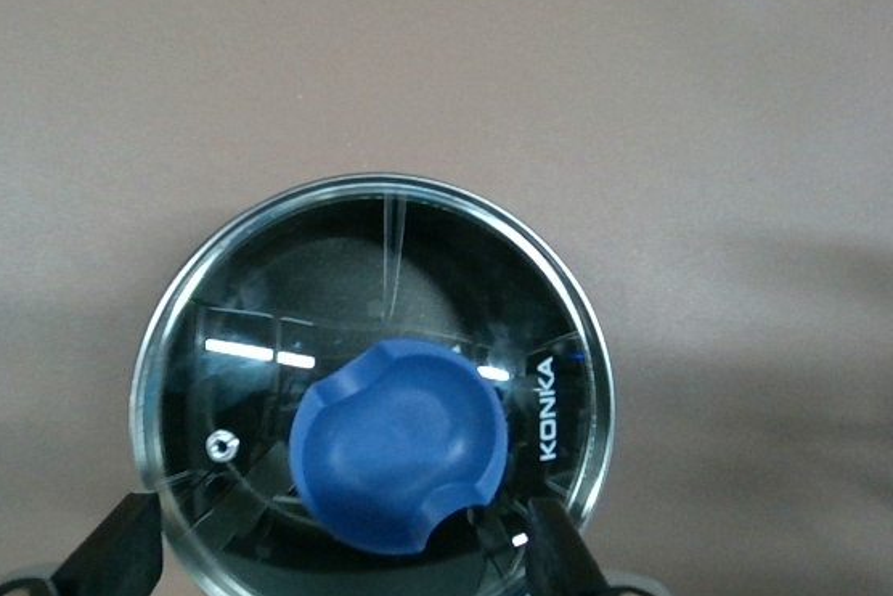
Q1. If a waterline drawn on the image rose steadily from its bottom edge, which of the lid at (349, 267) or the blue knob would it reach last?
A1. the lid

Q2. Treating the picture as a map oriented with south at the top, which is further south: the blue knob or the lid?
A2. the lid

